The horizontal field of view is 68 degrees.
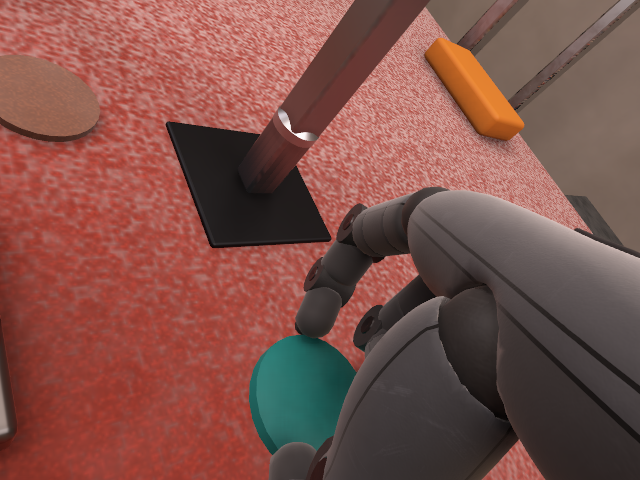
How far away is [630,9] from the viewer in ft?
4.74

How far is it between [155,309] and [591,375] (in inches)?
11.30

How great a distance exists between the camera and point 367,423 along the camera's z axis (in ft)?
0.29

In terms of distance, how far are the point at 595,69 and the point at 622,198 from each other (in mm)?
573

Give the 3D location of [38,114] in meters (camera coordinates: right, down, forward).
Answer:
(-0.198, -0.088, 0.334)

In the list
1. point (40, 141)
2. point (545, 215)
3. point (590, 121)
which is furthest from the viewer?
point (590, 121)

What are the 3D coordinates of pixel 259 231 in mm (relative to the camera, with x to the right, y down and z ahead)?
(-51, -7, 398)

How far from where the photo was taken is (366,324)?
0.563 feet

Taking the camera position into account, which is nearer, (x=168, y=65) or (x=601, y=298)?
(x=601, y=298)

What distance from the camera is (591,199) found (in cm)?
208.2

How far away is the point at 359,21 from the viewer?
0.31 meters

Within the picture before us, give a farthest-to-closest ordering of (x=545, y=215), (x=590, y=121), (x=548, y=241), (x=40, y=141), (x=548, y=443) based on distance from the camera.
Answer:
(x=590, y=121) > (x=545, y=215) > (x=40, y=141) > (x=548, y=241) > (x=548, y=443)

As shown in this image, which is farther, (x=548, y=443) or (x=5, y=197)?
(x=5, y=197)

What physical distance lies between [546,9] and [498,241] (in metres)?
2.56

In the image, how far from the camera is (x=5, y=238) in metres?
0.28

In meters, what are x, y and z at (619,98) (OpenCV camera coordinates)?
(1.260, -0.595, 1.990)

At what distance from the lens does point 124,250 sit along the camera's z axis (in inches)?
12.57

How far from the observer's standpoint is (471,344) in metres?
0.08

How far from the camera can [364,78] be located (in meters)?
0.34

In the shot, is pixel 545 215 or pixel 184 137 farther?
pixel 545 215

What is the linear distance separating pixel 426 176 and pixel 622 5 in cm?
128.5

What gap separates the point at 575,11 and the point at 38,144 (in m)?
2.41

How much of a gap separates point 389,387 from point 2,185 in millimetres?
303
